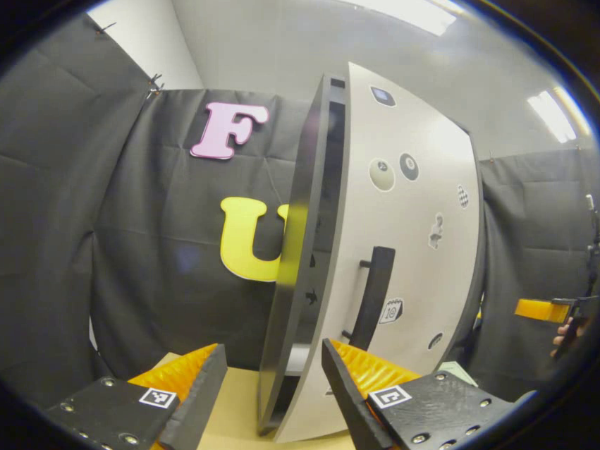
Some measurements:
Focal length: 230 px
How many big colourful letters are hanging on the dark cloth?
There are two big letters on the cloth.
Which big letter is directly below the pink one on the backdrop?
The yellow letter U is below the pink one.
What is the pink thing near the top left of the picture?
A letter F
In terms of depth, which comes first from the camera: the black vertical handle at (373, 296) or the tall cabinet at (304, 256)? Format: JSON
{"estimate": "black vertical handle"}
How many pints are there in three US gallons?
There are 24 pints in three US gallons.
